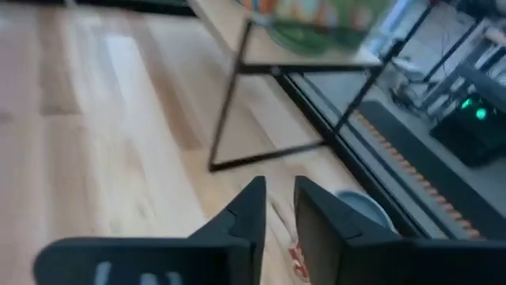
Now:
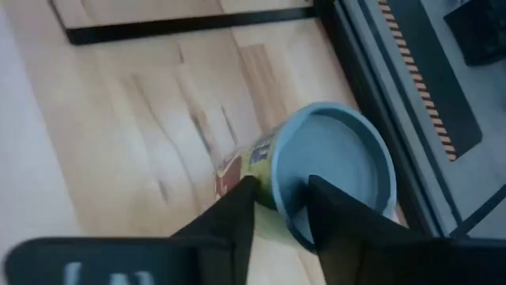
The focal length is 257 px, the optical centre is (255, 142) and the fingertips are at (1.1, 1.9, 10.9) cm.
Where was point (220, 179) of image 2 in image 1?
[294, 249]
